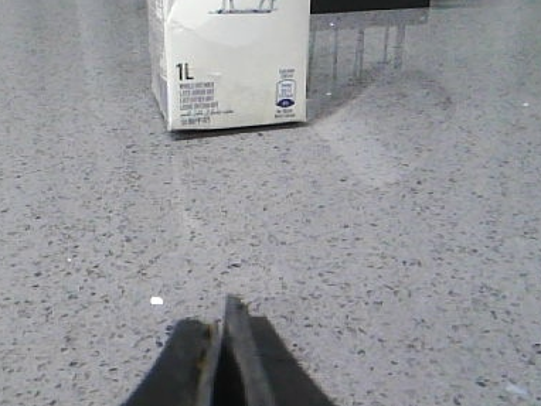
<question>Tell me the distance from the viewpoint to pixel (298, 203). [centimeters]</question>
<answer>29.8 centimeters</answer>
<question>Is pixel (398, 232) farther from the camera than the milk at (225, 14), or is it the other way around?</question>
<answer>the milk at (225, 14)</answer>
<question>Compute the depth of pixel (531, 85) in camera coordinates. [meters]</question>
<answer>0.421 meters</answer>
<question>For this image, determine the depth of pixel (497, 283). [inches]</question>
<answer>9.7 inches</answer>
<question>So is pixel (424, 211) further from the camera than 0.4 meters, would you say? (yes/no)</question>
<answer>no</answer>
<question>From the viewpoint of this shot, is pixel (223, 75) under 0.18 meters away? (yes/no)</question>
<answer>no</answer>
